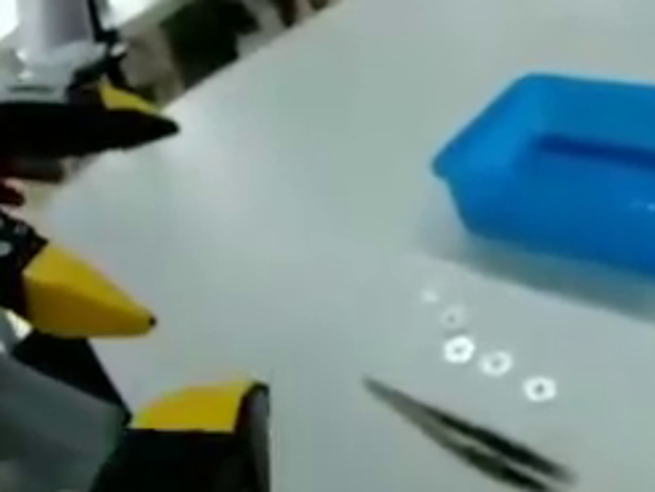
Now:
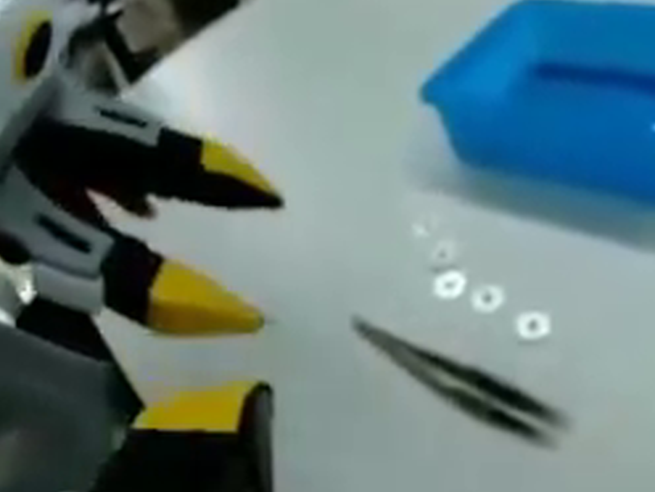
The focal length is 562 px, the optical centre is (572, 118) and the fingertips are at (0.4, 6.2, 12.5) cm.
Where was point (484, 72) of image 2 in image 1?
[491, 146]
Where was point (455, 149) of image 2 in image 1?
[463, 219]
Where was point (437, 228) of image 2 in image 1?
[446, 295]
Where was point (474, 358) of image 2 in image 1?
[483, 418]
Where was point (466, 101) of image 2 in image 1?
[474, 174]
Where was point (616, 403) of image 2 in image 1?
[619, 462]
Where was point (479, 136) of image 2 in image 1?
[487, 208]
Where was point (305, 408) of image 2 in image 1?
[311, 459]
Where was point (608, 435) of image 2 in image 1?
[612, 491]
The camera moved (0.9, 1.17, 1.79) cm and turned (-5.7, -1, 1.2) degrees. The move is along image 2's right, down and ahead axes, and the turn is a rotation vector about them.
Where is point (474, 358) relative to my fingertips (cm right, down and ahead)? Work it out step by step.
Match in image 1: (483, 418)
Lens distortion: noticeable, but triangulation still works here
Corrected for the turn = (483, 418) rotated by (5.7, 1, -1.2) degrees = (502, 351)
Shift in x = 502 - 474 = 28 px
Pixels from centre = 502 - 572 = -70 px
Depth = (focal length * move right - pixels from centre * move ahead) / shift = (562 * 0.9 - (-70) * 1.79) / 28 = (505.8 - (-125.3)) / 28 = 631.1 / 28 = 22.5 cm
Right of the camera: about -4.3 cm
Down from the camera: about 10.4 cm
Offset = (right, down, depth) - fingertips = (-4.3, 10.4, 22.5) - (0.4, 6.2, 12.5) = (-4.7, 4.2, 10.0) cm
Between the fingers? no
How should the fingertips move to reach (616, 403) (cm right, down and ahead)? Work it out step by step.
Match in image 1: (619, 462)
Lens distortion: too large to triangulate
Depth: about 20.5 cm
Right of the camera: about 1.8 cm
Down from the camera: about 11.4 cm
Offset = (right, down, depth) - fingertips = (1.8, 11.4, 20.5) - (0.4, 6.2, 12.5) = (1.4, 5.2, 8.0) cm
Between the fingers? no
